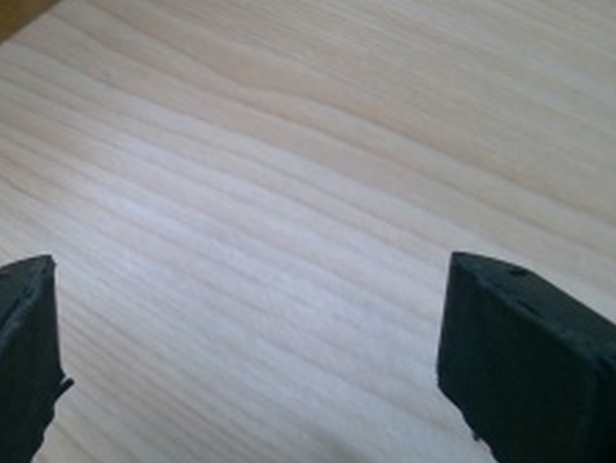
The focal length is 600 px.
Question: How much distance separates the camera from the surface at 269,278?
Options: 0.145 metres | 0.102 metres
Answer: 0.145 metres

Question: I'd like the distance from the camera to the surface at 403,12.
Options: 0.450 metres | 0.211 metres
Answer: 0.211 metres

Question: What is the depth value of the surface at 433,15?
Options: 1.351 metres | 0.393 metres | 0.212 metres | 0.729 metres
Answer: 0.212 metres

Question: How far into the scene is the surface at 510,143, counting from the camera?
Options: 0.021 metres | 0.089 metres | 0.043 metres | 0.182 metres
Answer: 0.182 metres

